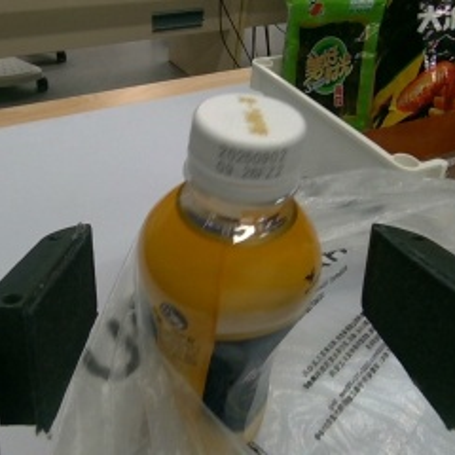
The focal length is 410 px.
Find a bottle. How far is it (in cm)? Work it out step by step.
Position in the image: (228, 243)
Endpoints: (145, 221), (309, 289)
Size in pixels = sqrt((309 - 145)**2 + (289 - 221)**2) = 178 px
Real size ~ 5.4 cm
Depth = focal length * real size / size in pixels = 410 * 5.4 / 178 = 12.4 cm
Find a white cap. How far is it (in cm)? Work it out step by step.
Position in the image: (247, 127)
Endpoints: (190, 141), (301, 155)
Size in pixels = sqrt((301 - 190)**2 + (155 - 141)**2) = 112 px
Real size ~ 2.8 cm
Depth = focal length * real size / size in pixels = 410 * 2.8 / 112 = 10.2 cm
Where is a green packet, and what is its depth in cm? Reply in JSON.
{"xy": [334, 25], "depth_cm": 37.0}
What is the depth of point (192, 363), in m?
0.141
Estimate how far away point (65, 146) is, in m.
0.398
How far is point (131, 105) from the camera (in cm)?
47.1
